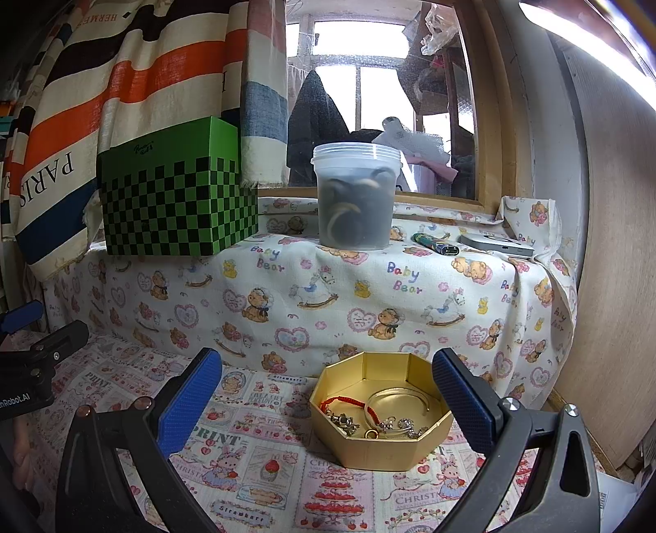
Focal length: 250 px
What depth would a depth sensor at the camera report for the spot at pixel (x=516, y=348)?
Roughly 216 millimetres.

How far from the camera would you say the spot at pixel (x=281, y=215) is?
It's roughly 335 millimetres from the lens.

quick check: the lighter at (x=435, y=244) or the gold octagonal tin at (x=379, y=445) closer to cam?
The gold octagonal tin, by the look of it.

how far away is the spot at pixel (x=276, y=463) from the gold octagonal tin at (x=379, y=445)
approx 83 millimetres

